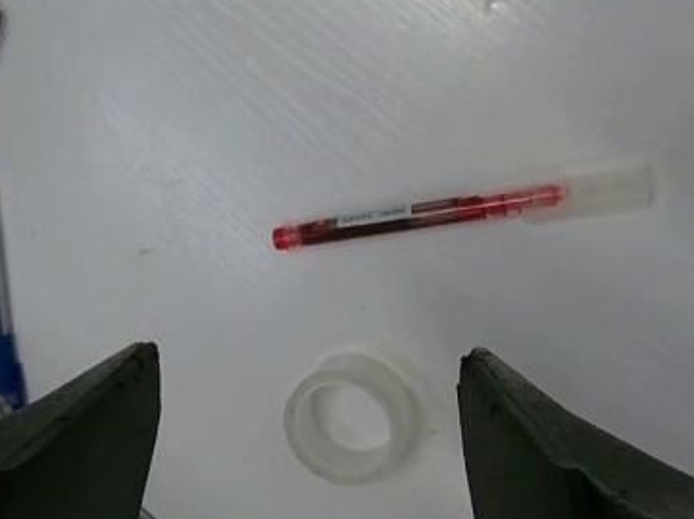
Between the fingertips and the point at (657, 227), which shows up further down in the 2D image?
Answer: the fingertips
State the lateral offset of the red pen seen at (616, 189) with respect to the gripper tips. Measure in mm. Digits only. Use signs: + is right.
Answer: 105
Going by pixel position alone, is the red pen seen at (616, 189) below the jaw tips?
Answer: no
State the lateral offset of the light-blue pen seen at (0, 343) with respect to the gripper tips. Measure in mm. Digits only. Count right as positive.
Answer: -157
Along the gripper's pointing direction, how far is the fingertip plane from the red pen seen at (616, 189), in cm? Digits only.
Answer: 11.3
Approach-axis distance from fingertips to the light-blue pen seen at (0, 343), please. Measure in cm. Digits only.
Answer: 12.3
